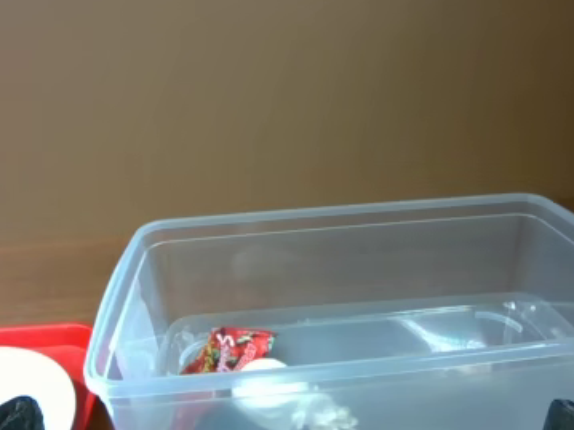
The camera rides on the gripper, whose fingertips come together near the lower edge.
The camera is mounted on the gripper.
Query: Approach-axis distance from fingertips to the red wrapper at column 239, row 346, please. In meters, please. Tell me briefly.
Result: Roughly 0.248 metres ahead of the tips.
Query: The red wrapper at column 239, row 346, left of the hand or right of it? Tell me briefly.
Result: Hmm, left.
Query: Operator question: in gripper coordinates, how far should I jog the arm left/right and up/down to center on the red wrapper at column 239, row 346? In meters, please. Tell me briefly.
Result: You'd move 0.042 metres to the left and 0.168 metres down.
